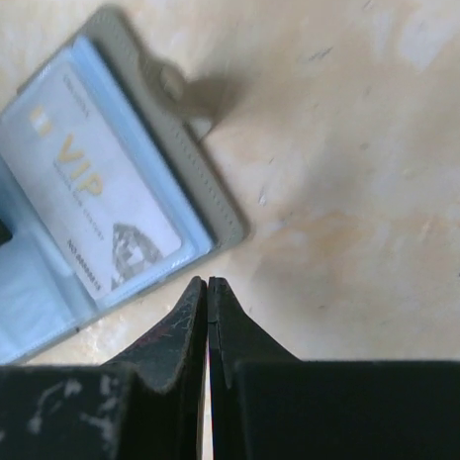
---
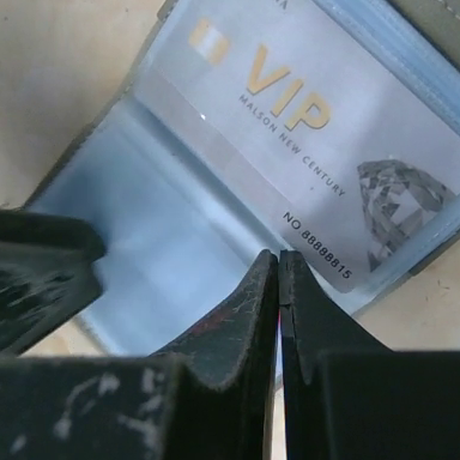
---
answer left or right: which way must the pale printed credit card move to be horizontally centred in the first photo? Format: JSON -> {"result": "right"}
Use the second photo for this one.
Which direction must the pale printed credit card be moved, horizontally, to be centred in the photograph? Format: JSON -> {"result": "left"}
